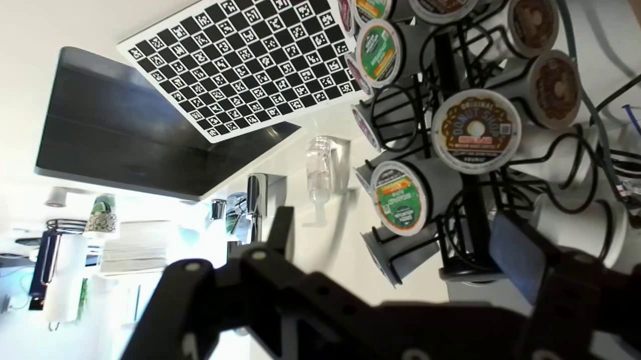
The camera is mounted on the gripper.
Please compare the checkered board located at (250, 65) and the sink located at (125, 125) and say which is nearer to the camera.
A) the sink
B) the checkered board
B
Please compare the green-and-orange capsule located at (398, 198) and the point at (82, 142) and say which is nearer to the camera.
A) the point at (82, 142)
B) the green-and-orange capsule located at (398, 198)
B
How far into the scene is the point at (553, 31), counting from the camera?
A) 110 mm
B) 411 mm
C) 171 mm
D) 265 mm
D
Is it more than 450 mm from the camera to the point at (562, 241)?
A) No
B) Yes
A
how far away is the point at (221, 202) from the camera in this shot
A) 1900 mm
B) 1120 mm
B
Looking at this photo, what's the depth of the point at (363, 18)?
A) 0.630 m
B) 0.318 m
B
